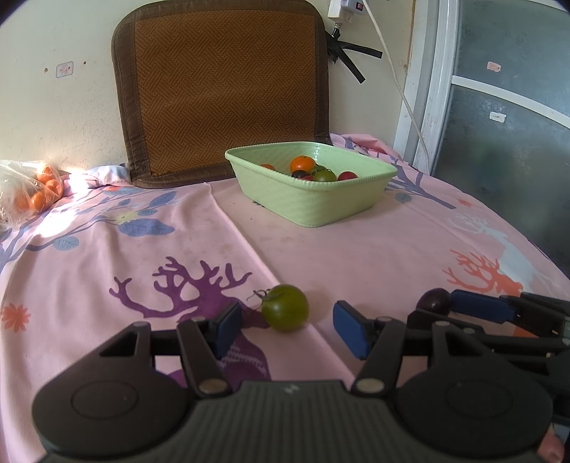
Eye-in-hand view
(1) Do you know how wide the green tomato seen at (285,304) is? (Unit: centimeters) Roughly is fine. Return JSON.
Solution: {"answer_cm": 3}
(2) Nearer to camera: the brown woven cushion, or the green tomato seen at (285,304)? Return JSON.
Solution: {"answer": "green tomato"}
